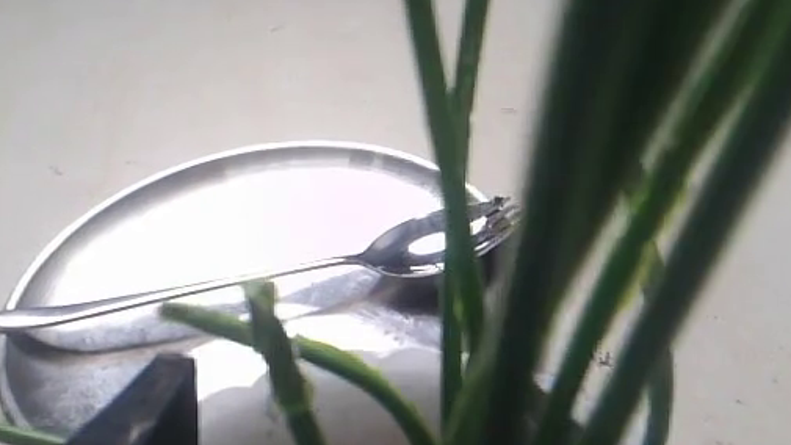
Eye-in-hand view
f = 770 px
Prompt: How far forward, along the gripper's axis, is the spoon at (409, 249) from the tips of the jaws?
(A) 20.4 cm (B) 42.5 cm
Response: (A)

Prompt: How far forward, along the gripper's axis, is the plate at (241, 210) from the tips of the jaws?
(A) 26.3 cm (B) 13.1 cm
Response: (A)

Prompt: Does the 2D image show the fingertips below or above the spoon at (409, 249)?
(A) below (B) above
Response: (A)

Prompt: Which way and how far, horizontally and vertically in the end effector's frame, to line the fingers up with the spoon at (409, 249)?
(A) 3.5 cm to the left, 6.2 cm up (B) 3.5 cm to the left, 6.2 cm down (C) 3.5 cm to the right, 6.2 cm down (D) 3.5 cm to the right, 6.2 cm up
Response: (C)

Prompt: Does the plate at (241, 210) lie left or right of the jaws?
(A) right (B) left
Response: (B)

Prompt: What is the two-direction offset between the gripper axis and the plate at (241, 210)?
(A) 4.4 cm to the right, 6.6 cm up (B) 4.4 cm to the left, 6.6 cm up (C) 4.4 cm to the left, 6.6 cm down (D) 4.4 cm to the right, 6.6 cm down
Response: (C)

